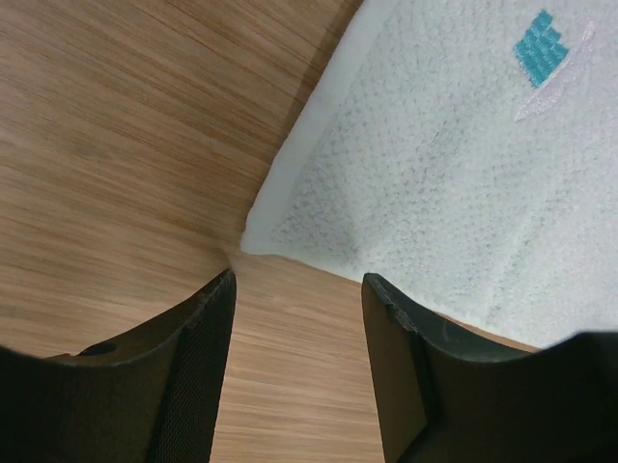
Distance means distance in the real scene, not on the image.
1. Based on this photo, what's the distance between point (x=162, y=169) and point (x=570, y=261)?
The straight-line distance between point (x=162, y=169) and point (x=570, y=261) is 0.214 m.
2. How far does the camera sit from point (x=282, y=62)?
The distance between the camera and point (x=282, y=62) comes out to 0.117 m.
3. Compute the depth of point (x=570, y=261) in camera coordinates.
Point (x=570, y=261) has a depth from the camera of 0.209 m.
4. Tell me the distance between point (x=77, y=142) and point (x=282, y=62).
Straight-line distance, point (x=77, y=142) to point (x=282, y=62): 0.067 m.
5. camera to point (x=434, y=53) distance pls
Relative to the camera, point (x=434, y=53) sits at a depth of 0.129 m.
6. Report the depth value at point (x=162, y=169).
In camera coordinates, point (x=162, y=169) has a depth of 0.124 m.
